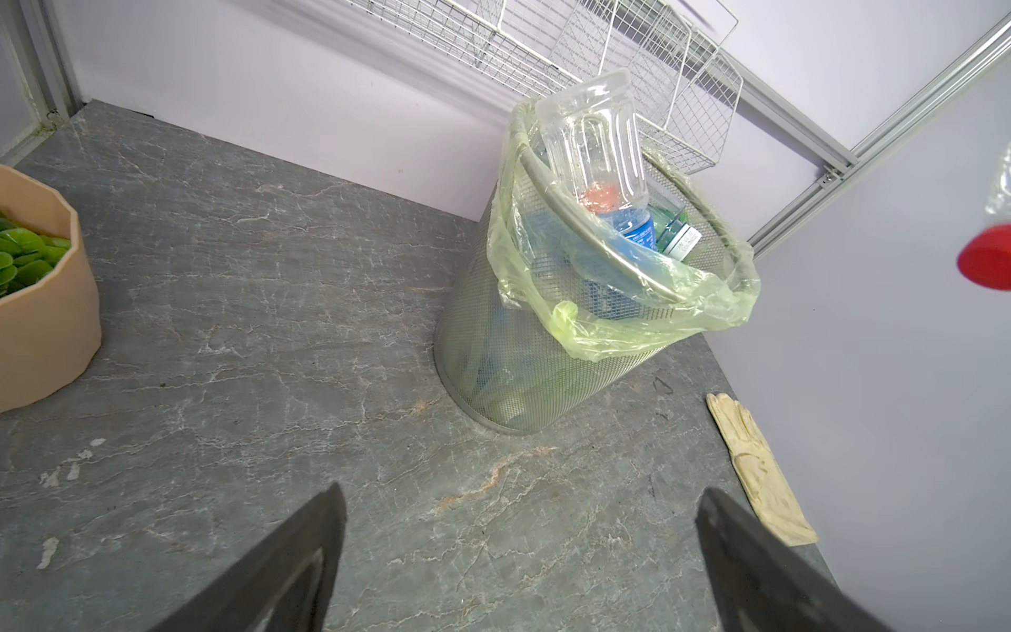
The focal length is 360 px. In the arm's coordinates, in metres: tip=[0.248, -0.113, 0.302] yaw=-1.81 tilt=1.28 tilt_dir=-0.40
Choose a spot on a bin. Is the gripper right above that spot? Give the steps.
Bin: at (566, 304)
Spot straight below the gripper: (334, 628)
Error right in the image ≈ 0.079 m
Error up in the image ≈ 0.159 m
Image right, in the arm's axes = (cos(yaw), sin(yaw)) = (cos(-1.81), sin(-1.81)) = (-0.237, -0.972)
Image up, in the arm's axes = (-sin(yaw), cos(yaw)) = (0.972, -0.237)
Move = error right · image right + error up · image up = 0.079 · (-0.237, -0.972) + 0.159 · (0.972, -0.237) = (0.136, -0.114) m
New position = tip + move = (0.248, -0.113) + (0.136, -0.114) = (0.384, -0.227) m
Distance to move = √(0.136² + (-0.114)²) = 0.177 m
Lined up (within 0.02 m)? 0.177 ≥ 0.02, so no
